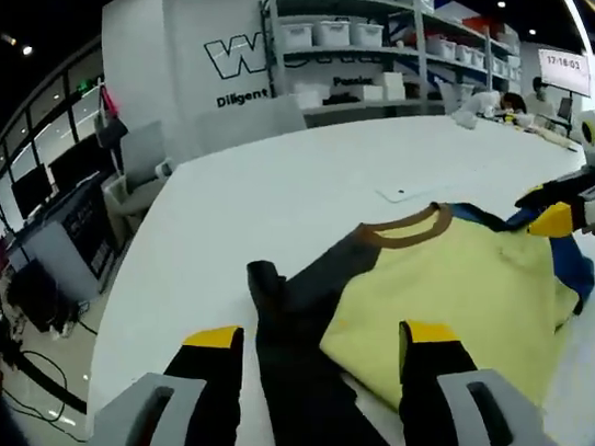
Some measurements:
**What's the z-distance of pixel [432, 242] from the camera?**
0.239 m

**depth check: pixel [212, 249] beyond the dark grey sleeve at [288, 321]? Yes or no?**
yes

**What's the range from the camera to the pale strip at [403, 192]?**
0.350 m

**Looking at this photo, is the brown collar at [403, 228] or pixel [311, 332] farther from where the picture was taken?**
the brown collar at [403, 228]

**Which is closest to the camera between the white table at [288, 195] and the yellow shirt at [442, 283]?**
the yellow shirt

